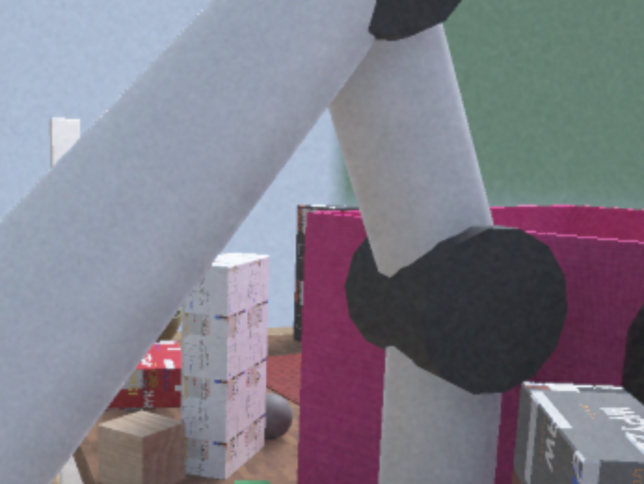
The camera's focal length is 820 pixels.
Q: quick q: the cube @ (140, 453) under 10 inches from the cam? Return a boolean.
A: False
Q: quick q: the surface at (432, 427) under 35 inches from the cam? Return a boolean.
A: True
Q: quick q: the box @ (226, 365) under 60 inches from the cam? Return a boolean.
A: True
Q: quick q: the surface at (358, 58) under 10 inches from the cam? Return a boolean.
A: False
